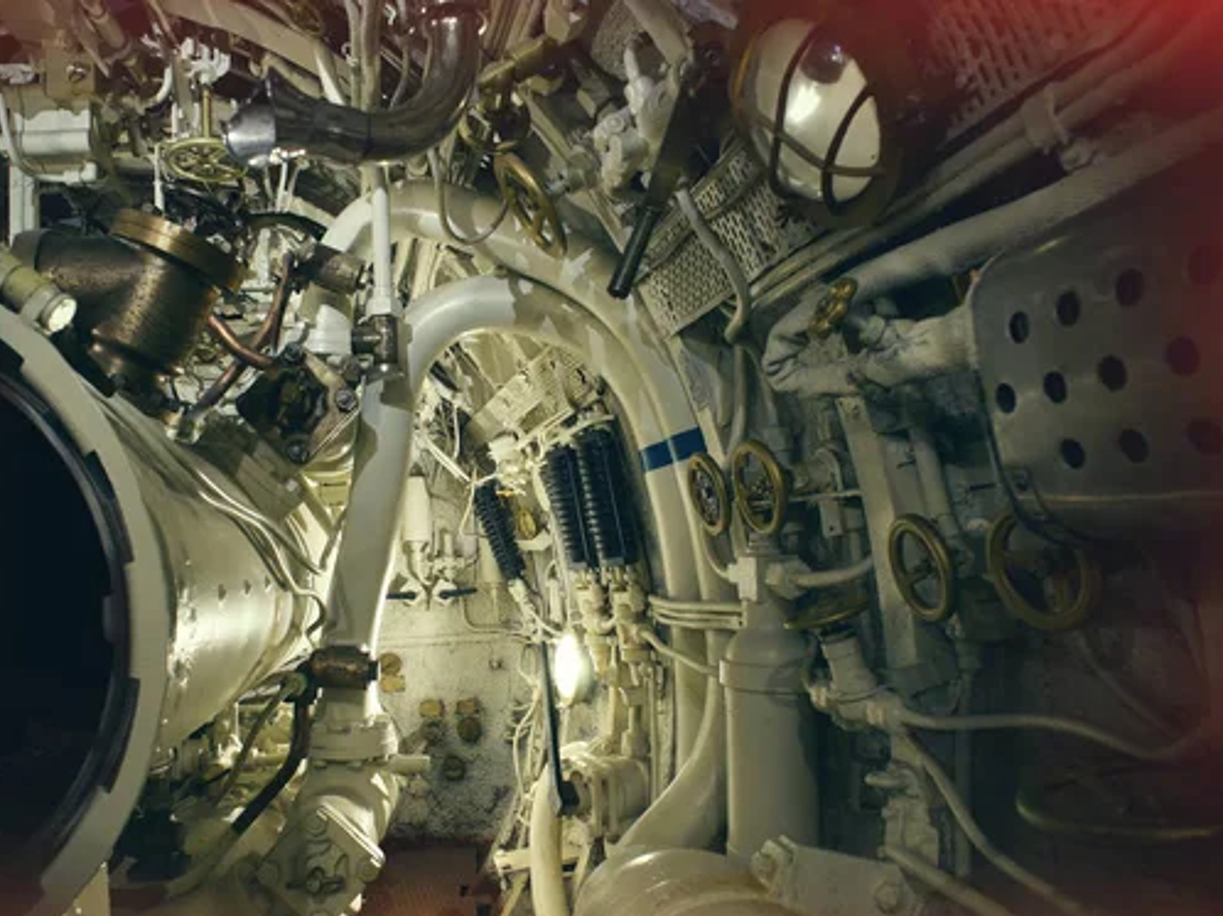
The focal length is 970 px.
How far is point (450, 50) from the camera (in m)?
1.647
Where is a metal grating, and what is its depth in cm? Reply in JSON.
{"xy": [735, 224], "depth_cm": 155.9}
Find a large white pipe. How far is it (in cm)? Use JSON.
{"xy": [644, 416], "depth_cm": 202.1}
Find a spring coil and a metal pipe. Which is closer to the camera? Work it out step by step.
Spring coil: at (607, 499), depth ≈ 235.0 cm
Metal pipe: at (769, 735), depth ≈ 165.2 cm
Depths: 165.2 < 235.0
Closer: metal pipe
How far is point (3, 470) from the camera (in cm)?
147.5
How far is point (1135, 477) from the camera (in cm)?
93.5
